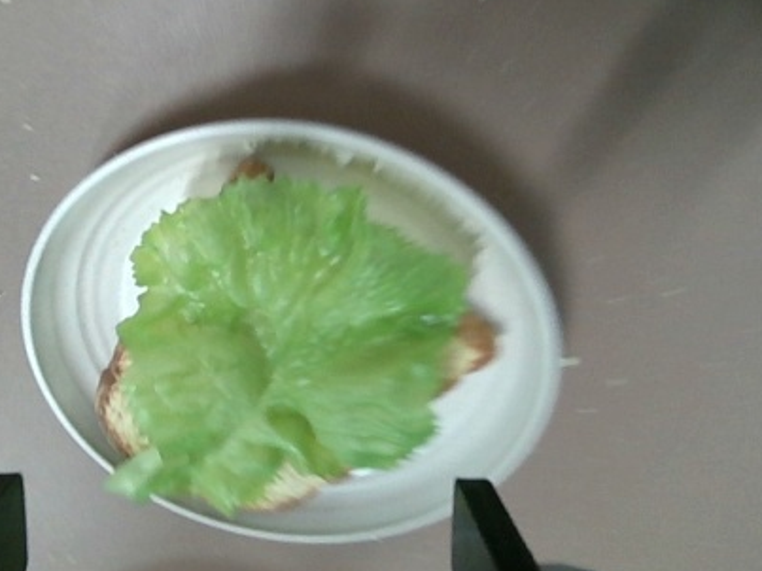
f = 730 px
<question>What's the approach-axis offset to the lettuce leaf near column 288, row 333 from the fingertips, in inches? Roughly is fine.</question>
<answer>3 inches.</answer>
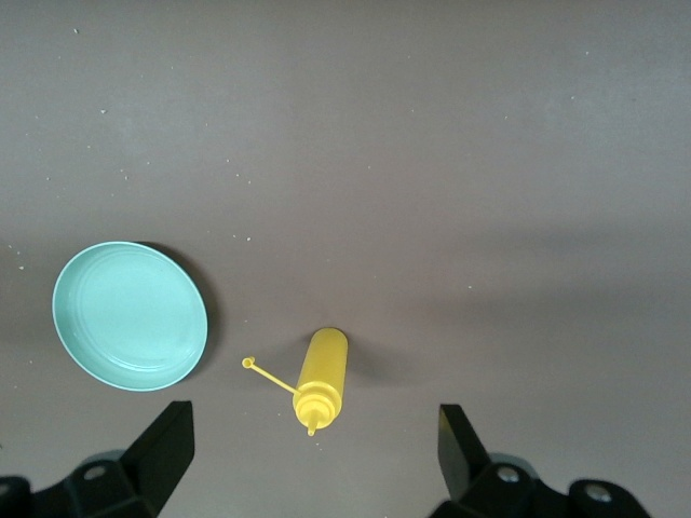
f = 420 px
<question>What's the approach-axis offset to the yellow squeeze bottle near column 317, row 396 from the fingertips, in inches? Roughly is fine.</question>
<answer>9 inches.</answer>
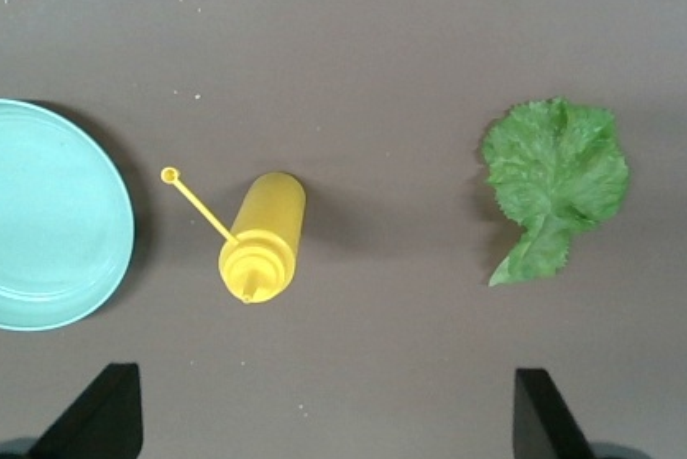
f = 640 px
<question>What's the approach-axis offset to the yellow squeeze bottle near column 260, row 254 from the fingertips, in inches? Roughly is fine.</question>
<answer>9 inches.</answer>
